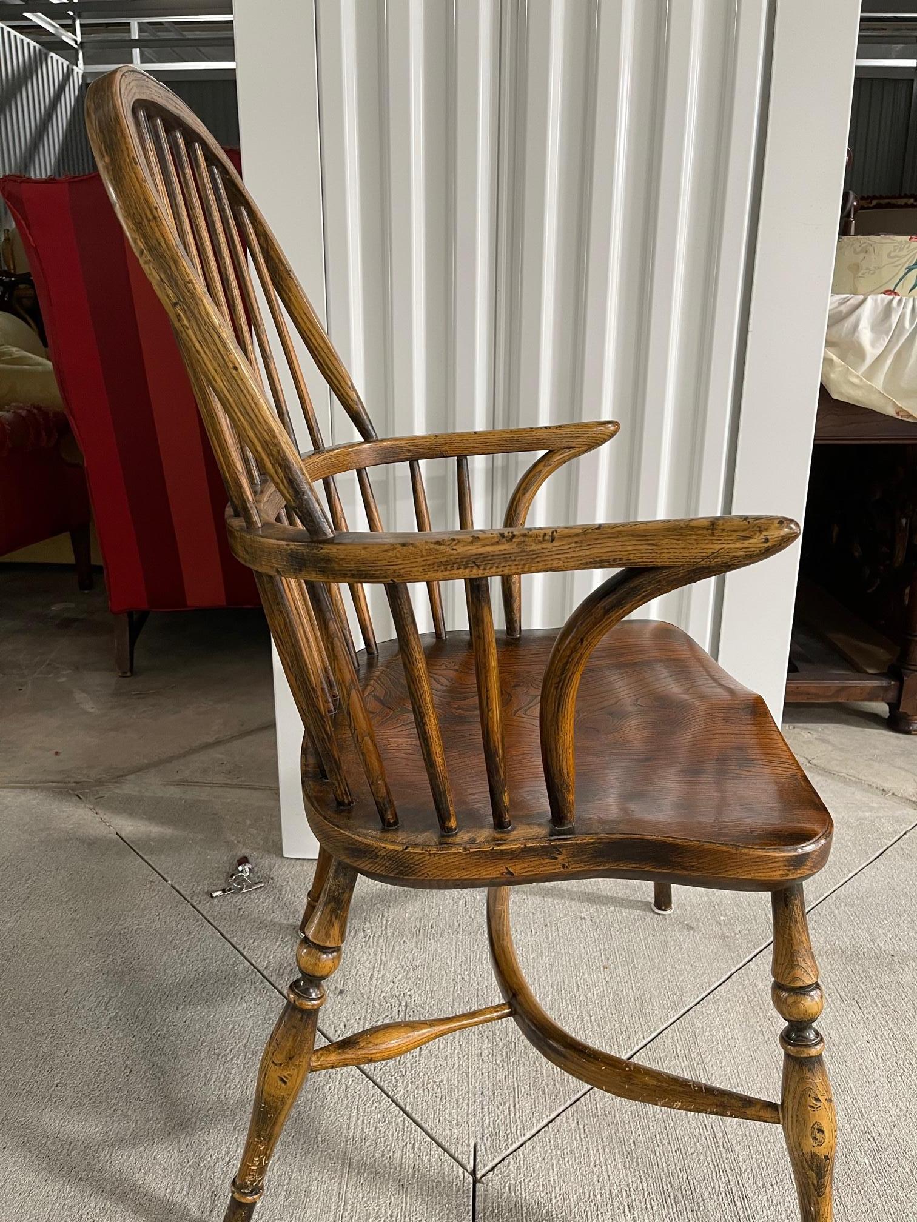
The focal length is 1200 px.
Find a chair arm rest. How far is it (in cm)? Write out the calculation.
Location: (505, 550)
Endpoints: (236, 555), (794, 536)
Apparent size = sqrt((794 - 236)^2 + (555 - 536)^2) = 558 px
True size ≈ 43.6 cm
Distance from the camera = focal length * true size / apparent size = 1200 * 43.6 / 558 = 93.8 cm
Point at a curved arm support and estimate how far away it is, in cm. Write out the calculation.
Location: (593, 631)
Endpoints: (542, 760), (720, 518)
Apparent size = sqrt((720 - 542)^2 + (760 - 518)^2) = 300 px
True size ≈ 24.2 cm
Distance from the camera = focal length * true size / apparent size = 1200 * 24.2 / 300 = 96.8 cm
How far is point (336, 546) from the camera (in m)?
0.951
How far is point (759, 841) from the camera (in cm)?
103.5
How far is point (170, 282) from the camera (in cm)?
97.2
